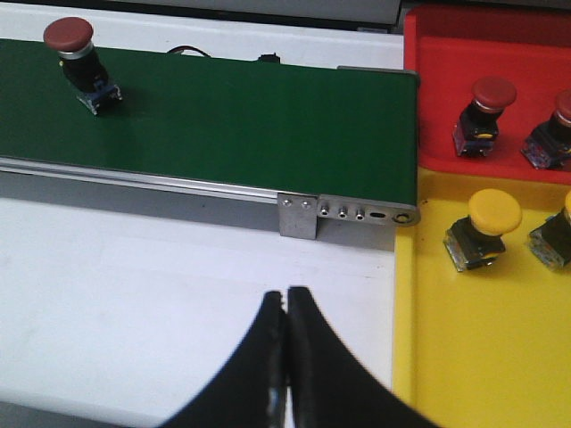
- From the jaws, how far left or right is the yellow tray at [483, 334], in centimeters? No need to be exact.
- Right: 15 centimeters.
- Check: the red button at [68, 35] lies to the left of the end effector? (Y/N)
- Y.
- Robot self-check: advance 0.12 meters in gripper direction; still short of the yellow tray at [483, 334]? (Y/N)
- Y.
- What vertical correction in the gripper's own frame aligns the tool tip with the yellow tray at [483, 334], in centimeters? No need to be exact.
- Down: 15 centimeters.
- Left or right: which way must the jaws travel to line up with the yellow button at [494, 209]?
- Right.
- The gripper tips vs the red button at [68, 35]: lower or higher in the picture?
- Lower.
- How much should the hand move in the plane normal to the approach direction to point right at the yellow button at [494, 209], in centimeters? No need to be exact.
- Right: 15 centimeters, down: 5 centimeters.
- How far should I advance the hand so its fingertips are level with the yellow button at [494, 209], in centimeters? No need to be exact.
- Around 20 centimeters.
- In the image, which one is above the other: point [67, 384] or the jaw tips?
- The jaw tips.
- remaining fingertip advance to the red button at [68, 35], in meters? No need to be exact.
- Around 0.27 meters.
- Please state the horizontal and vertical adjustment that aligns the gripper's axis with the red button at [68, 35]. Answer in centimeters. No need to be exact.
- Left: 17 centimeters, up: 7 centimeters.
